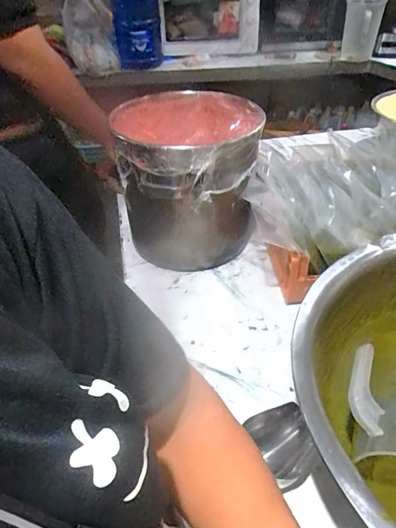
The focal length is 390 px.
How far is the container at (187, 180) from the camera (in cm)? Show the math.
Opposite edges: (187, 90), (187, 271)
Actual span ≈ 36.0 cm
Span in pixels = 271 - 90 = 181 px
Depth = focal length · actual span / span in pixels = 390 · 36.0 / 181 = 77.6 cm
